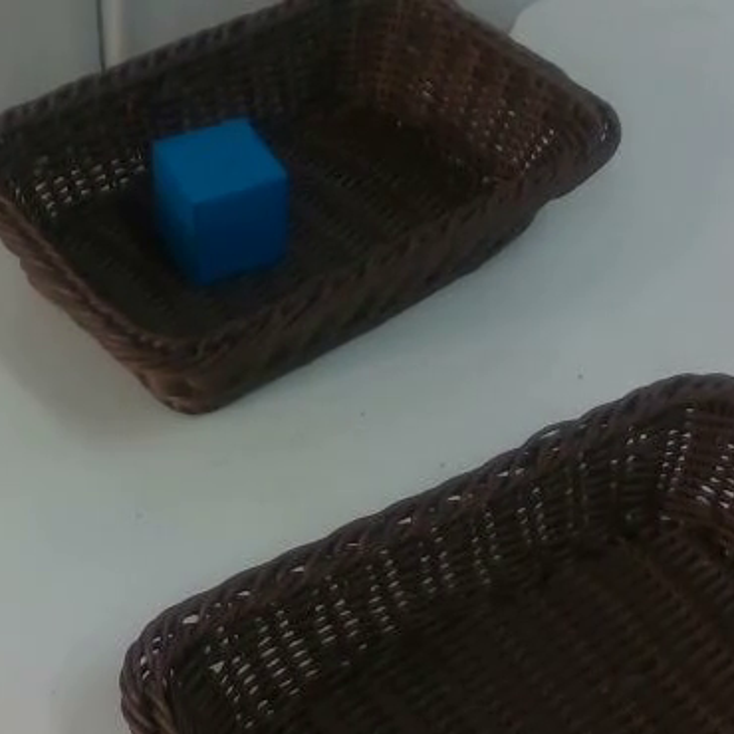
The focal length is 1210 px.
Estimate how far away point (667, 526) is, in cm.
52.0
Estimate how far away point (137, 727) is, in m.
0.403
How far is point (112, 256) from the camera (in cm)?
61.3
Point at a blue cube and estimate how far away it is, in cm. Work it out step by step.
Pixel: (221, 187)
Edges: (204, 130), (241, 272)
Size in pixels = √((241 − 204)² + (272 − 130)²) = 147 px
True size ≈ 6.9 cm
Depth = focal length × true size / size in pixels = 1210 × 6.9 / 147 = 56.8 cm
